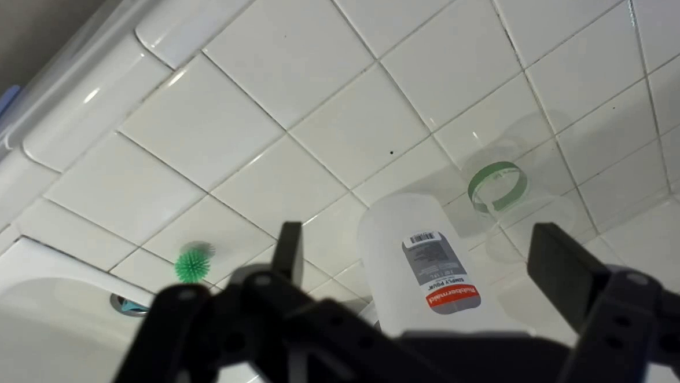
Find the depth of the counter at (338, 113). -> 418 millimetres
Is it more than 300 millimetres from the camera to point (402, 98)? -> yes
What's the z-distance of the sink at (54, 266) from the camera? -> 465 millimetres
how far apart the counter at (338, 113) and the sink at (54, 266) -> 352 millimetres
Which has more distance from the camera: point (173, 7) or point (24, 193)? -> point (24, 193)
Not the pixel distance, the real one: how far is point (173, 7) from point (402, 98)? -> 219 millimetres
What's the distance from my viewpoint to point (225, 194)? -> 455 millimetres
